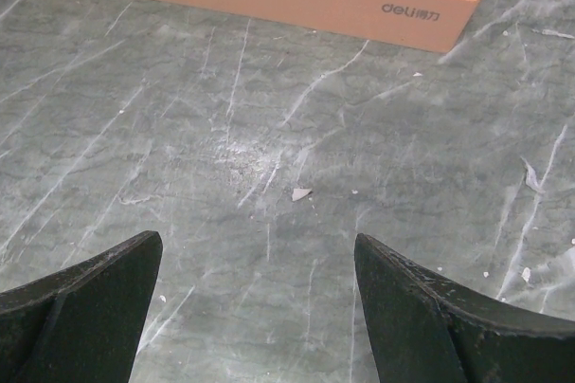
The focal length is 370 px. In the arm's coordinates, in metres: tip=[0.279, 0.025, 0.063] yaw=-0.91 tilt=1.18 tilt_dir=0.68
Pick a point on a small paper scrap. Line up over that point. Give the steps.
Small paper scrap: pixel (300, 193)
Where the gripper would land: (279, 264)
Offset right in the picture ≈ 0.012 m
Offset up in the picture ≈ 0.038 m
Picture right, in the arm's axes = (cos(yaw), sin(yaw)) = (cos(-0.91), sin(-0.91)) = (0.614, -0.790)
Picture up, in the arm's axes = (-sin(yaw), cos(yaw)) = (0.790, 0.614)
Move = offset right × picture right + offset up × picture up = 0.012 × (0.614, -0.790) + 0.038 × (0.790, 0.614) = (0.037, 0.014) m
Target = tip + move = (0.279, 0.025) + (0.037, 0.014) = (0.316, 0.039) m
Length of the move = √(0.037² + 0.014²) = 0.040 m
Lined up already (within 0.02 m)? 0.040 ≥ 0.02, so no
